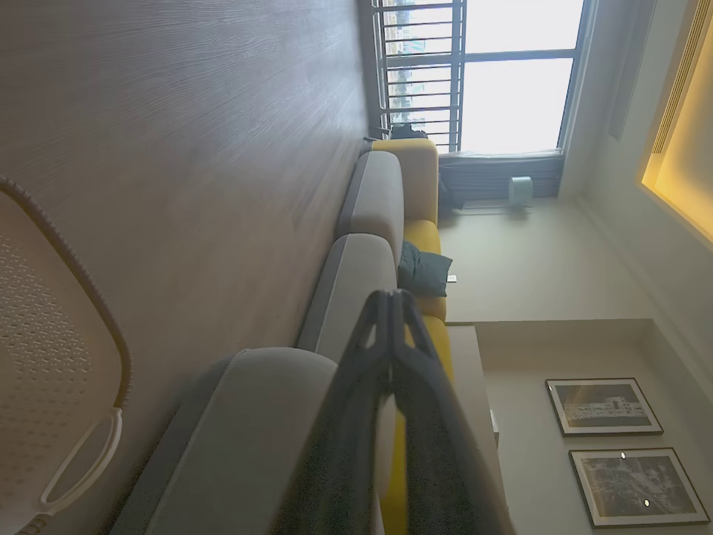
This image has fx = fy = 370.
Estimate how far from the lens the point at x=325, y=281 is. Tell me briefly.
1.61 m, roughly.

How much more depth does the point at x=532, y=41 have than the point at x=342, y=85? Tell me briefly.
Just about 0.75 m.

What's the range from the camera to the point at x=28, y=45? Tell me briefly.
The point at x=28, y=45 sits about 0.48 m away.

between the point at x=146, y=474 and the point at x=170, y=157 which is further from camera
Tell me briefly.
That would be the point at x=170, y=157.

